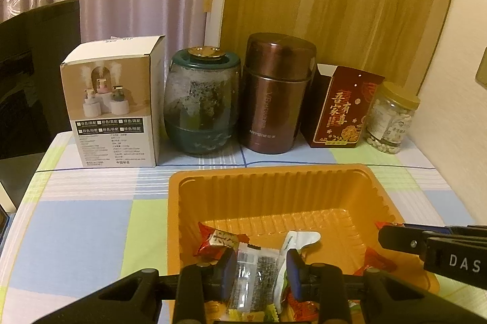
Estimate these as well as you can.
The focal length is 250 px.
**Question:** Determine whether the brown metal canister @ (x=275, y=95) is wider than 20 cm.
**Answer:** no

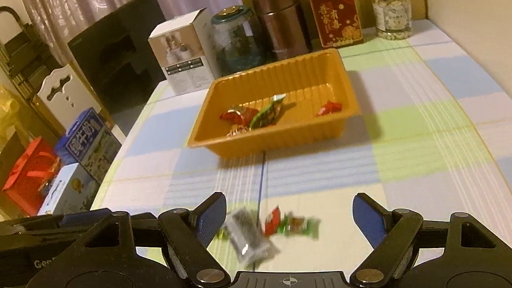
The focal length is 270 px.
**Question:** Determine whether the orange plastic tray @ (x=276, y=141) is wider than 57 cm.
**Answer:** no

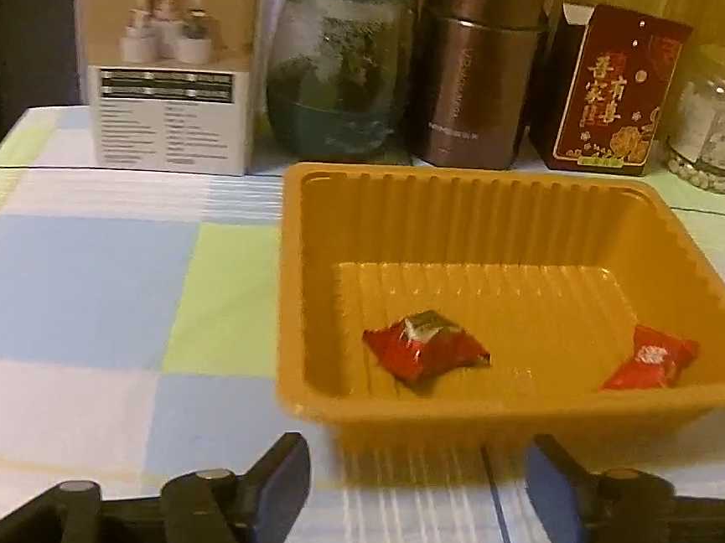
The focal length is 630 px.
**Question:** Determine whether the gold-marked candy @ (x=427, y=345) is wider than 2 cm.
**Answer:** yes

